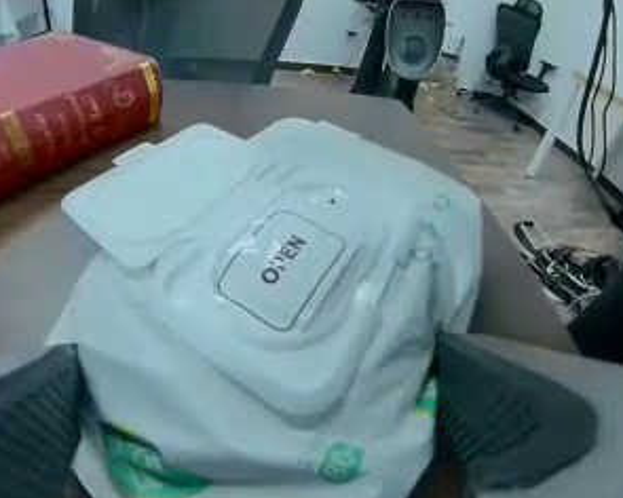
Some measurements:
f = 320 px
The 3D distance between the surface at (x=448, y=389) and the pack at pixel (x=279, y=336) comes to 2.6 inches.
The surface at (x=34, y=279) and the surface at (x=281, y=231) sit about 4.4 inches from each other.
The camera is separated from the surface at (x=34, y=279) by 4.4 inches.
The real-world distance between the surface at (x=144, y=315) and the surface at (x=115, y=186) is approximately 2.6 inches.
